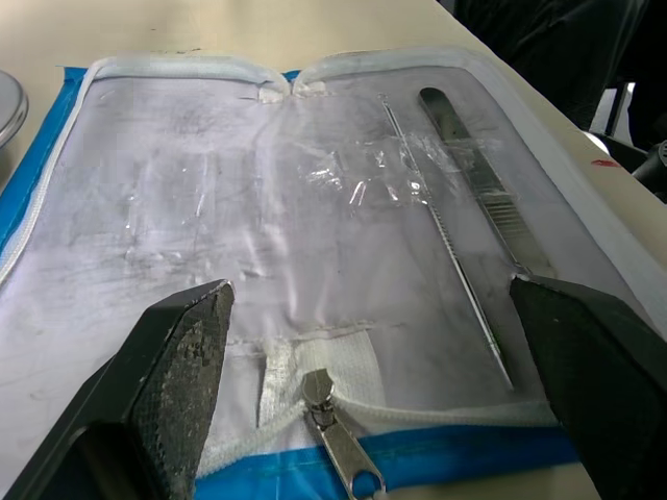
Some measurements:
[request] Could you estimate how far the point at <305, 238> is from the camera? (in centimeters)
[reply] 11.6 cm.
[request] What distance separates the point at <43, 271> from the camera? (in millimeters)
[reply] 106 mm.
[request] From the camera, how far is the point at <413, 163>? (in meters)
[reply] 0.138 m.
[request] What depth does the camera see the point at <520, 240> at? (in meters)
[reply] 0.115 m.
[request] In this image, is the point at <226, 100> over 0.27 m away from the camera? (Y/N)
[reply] N.
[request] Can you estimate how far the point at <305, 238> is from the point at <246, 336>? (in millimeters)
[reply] 33 mm.
